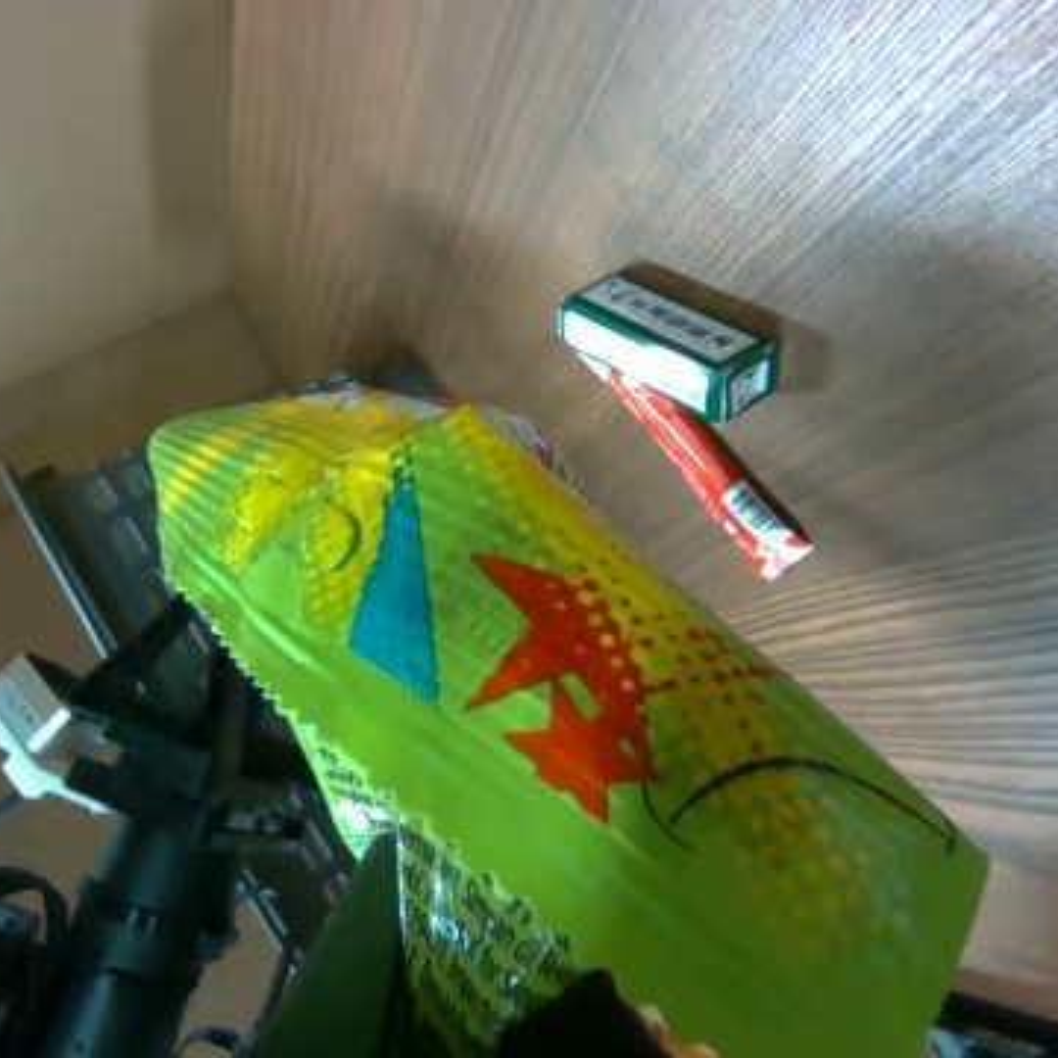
Prompt: teleop here, will the green box near 630,327 fit between the pads at 1.5 cm open? (yes/no)
Response: No

Prompt: Determine the length of the green box near 630,327. I need it in cm.
Response: 9.9 cm

Prompt: At what distance from the camera does the green box near 630,327 appear (cm)?
Response: 39.5 cm

